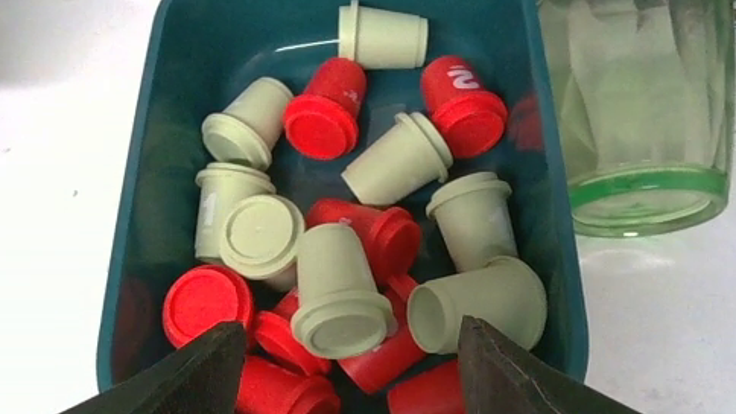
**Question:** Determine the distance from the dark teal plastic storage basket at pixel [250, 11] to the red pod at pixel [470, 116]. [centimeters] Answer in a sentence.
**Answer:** The straight-line distance between the dark teal plastic storage basket at pixel [250, 11] and the red pod at pixel [470, 116] is 13.0 centimeters.

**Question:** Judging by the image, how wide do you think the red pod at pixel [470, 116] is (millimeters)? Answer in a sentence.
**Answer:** The true width of the red pod at pixel [470, 116] is 26 millimeters.

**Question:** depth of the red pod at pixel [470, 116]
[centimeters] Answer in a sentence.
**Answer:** The depth of the red pod at pixel [470, 116] is 25.9 centimeters.

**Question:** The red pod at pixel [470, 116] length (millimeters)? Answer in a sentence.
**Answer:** The physical length of the red pod at pixel [470, 116] comes to roughly 49 millimeters.

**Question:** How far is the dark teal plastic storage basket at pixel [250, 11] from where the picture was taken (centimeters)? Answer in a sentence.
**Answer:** Measured from the camera, the dark teal plastic storage basket at pixel [250, 11] is 30.3 centimeters away.

